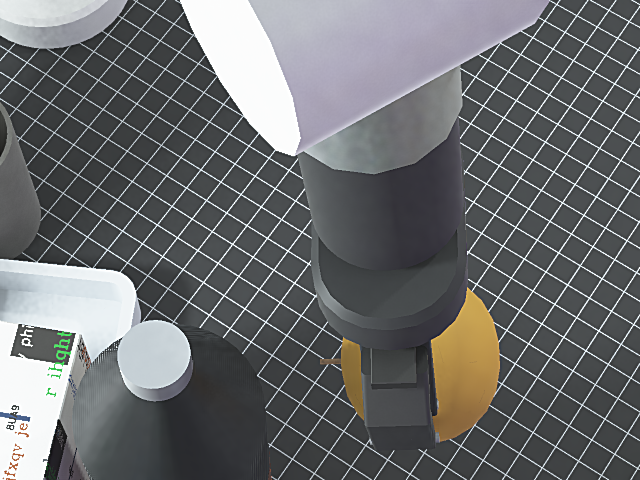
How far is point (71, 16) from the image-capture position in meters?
1.063

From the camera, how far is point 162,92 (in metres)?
1.079

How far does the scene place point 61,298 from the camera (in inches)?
39.95

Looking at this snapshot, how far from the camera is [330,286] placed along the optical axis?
0.622 meters

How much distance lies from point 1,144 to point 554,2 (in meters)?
0.382

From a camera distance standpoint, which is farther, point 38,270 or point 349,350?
point 38,270

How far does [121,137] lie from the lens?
1065 mm

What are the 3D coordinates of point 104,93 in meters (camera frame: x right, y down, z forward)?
(-0.142, -0.096, 1.078)

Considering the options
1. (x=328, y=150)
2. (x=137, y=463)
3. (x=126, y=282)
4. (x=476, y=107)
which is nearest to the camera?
(x=328, y=150)

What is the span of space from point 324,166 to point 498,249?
48.4cm

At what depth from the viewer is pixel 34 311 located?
3.318 feet

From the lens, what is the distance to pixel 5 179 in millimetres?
950

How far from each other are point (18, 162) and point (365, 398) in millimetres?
391

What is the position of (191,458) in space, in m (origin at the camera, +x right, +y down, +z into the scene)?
(-0.056, 0.095, 0.710)

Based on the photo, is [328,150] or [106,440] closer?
[328,150]

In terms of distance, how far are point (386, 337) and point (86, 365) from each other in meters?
0.268

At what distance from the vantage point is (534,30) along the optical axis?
3.607 ft
